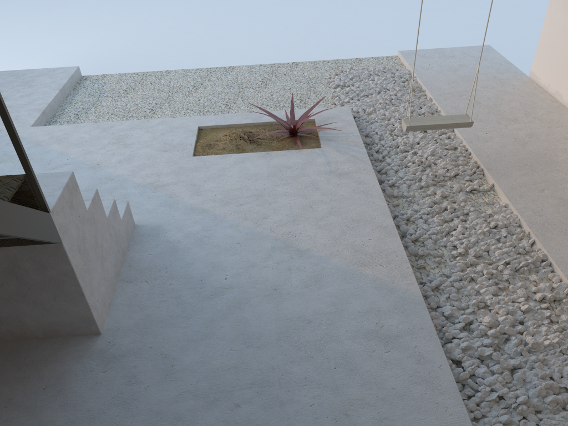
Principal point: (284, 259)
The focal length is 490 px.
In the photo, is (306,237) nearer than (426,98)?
Yes

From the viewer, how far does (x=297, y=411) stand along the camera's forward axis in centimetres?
206

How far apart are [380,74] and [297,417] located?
4.29 m

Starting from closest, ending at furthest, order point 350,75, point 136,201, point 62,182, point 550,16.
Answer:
point 62,182 → point 136,201 → point 550,16 → point 350,75

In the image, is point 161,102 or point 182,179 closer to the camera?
point 182,179

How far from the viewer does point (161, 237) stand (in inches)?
120

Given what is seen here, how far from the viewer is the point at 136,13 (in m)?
10.6

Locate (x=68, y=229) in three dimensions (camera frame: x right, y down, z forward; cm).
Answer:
(-94, -13, 214)

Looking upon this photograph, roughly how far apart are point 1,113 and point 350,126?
115 inches

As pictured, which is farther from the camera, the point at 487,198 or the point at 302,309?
the point at 487,198

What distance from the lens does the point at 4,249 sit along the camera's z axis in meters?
2.07

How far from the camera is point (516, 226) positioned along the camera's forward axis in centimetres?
311

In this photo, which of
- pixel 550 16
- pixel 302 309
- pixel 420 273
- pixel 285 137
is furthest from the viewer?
pixel 550 16

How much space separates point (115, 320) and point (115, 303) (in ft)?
0.41

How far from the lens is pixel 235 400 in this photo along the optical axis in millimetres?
2113

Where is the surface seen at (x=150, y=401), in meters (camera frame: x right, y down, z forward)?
(-0.58, 0.62, 2.13)

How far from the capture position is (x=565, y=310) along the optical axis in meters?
2.55

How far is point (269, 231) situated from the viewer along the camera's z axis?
3.04 m

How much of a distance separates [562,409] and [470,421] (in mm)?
483

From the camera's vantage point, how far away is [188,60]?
7983 millimetres

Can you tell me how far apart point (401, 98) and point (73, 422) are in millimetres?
4041

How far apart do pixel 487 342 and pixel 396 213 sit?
120cm

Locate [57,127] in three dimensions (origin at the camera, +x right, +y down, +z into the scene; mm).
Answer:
(-2024, -1179, 4373)
